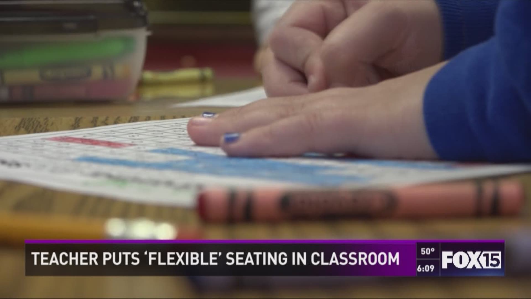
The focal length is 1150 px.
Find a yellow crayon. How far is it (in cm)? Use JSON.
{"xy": [175, 91], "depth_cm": 73.4}
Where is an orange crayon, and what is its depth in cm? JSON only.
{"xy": [365, 201], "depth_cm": 27.9}
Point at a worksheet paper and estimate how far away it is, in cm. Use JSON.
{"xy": [228, 99], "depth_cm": 61.0}
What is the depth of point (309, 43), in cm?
50.2
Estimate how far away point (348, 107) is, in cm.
36.1
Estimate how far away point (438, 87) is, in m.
0.350
